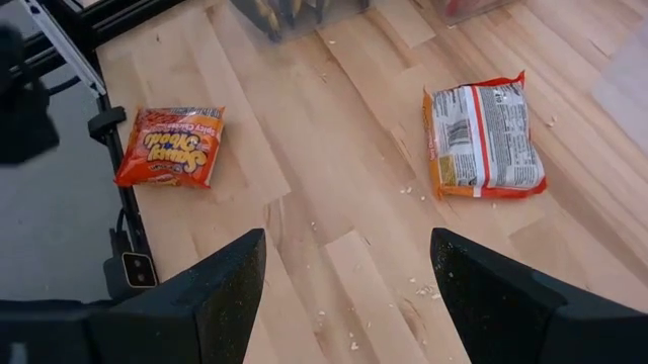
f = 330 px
- the orange packet @ (170, 147) how wide
Use millimetres. Digits only.
= 121
- Where along the depth axis is the orange packet @ (170, 147), counting from the camera, in millimetres? Digits only.
= 409
